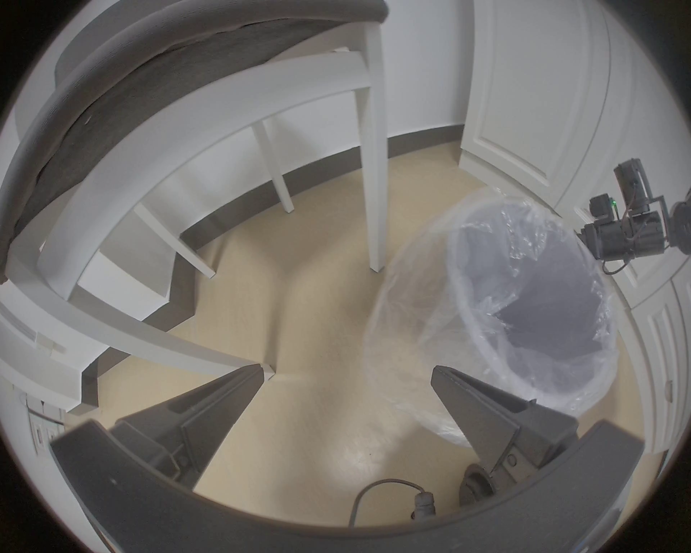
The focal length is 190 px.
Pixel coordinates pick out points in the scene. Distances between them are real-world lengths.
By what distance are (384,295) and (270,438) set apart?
1.224 feet

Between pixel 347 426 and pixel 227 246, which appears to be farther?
pixel 227 246

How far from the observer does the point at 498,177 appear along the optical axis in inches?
19.16

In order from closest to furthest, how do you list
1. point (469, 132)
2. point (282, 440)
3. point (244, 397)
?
point (244, 397) < point (282, 440) < point (469, 132)

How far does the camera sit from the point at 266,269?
0.48 meters

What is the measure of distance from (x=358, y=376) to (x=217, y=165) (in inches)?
26.25

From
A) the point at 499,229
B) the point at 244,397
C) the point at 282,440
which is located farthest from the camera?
the point at 282,440

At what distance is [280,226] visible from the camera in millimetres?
562

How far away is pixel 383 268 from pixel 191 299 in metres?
0.56

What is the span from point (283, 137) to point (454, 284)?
0.62m

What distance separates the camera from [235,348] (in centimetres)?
38.2

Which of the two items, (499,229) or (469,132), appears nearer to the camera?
(499,229)

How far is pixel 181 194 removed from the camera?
1.418 feet

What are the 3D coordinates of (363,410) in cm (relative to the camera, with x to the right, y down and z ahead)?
(3.3, 23.6, 28.9)

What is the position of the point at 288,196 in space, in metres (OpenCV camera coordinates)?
(-0.180, -0.256, 0.547)

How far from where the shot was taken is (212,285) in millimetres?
488

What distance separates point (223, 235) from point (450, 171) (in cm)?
88.9

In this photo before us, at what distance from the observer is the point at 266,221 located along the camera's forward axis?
1.929 ft

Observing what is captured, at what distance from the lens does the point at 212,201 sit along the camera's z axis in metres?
0.51

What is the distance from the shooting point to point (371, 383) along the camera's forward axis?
31.1 centimetres

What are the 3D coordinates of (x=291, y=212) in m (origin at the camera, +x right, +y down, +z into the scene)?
(-0.179, -0.216, 0.591)

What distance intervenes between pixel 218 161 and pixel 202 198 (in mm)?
131

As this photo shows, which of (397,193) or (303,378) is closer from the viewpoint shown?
(303,378)
